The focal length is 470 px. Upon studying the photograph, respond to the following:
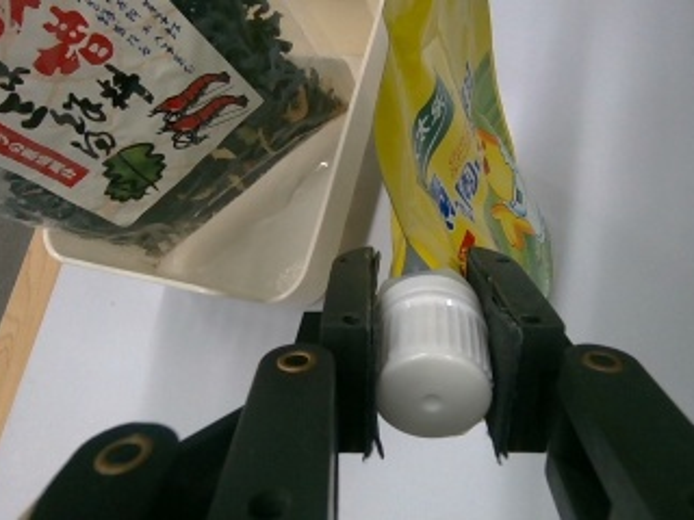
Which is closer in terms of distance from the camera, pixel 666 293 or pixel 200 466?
pixel 200 466

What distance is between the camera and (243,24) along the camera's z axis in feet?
0.690

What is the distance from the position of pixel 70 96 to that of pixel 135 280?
0.182m

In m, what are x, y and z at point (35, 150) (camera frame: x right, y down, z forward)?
(-0.130, -0.046, 0.203)

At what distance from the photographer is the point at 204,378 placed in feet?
1.017

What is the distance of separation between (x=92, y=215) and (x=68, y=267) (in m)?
0.168

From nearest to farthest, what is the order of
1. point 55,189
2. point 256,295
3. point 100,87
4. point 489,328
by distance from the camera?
1. point 489,328
2. point 100,87
3. point 55,189
4. point 256,295

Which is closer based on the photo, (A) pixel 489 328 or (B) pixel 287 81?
(A) pixel 489 328

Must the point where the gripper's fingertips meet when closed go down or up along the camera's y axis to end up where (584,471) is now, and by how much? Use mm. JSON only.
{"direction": "down", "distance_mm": 23}

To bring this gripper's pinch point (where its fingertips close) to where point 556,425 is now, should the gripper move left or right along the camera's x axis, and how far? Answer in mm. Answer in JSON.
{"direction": "right", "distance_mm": 17}

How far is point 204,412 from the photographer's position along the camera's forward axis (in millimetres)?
304

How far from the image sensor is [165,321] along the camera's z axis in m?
0.332

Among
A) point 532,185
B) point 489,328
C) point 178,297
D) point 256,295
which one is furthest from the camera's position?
point 178,297

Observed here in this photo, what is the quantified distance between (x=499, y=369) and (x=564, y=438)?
1.5cm

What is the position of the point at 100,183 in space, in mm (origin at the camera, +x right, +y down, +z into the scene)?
(-116, -36, 228)

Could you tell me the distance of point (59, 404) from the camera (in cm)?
34.6

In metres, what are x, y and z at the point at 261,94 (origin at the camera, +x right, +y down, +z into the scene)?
(-0.042, -0.083, 0.237)

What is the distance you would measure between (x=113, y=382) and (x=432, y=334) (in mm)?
317

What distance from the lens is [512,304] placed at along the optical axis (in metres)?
0.080

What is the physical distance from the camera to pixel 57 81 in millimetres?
187

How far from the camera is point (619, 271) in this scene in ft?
0.784

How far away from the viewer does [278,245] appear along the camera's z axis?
1.021 ft

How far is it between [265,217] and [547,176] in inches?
7.08

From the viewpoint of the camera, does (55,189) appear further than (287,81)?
No

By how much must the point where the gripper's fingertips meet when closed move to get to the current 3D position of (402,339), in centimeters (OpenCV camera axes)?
(-0.6, 0.6, -3.0)

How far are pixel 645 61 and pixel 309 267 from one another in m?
0.226

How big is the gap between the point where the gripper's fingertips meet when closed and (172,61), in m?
0.156
